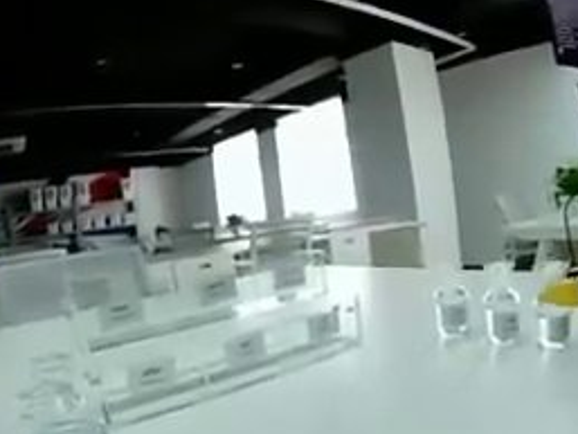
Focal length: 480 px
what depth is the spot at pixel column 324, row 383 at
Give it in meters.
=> Roughly 0.46 meters.
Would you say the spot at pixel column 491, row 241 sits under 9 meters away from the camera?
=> Yes.
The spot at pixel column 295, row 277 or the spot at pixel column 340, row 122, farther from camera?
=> The spot at pixel column 340, row 122.
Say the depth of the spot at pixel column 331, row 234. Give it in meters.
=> Roughly 3.44 meters.
